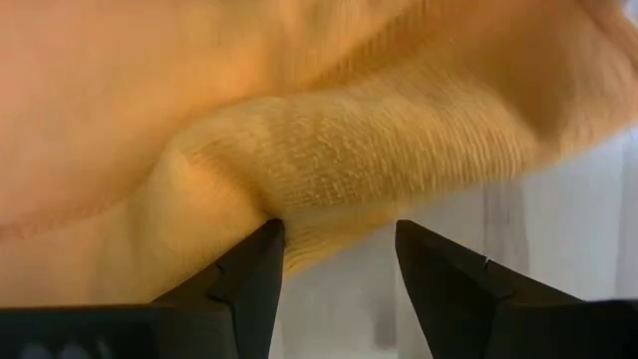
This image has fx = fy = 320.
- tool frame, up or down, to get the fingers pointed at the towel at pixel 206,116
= up
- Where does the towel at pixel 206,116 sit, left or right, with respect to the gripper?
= left
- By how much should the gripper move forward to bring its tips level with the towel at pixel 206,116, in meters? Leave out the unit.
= 0.006
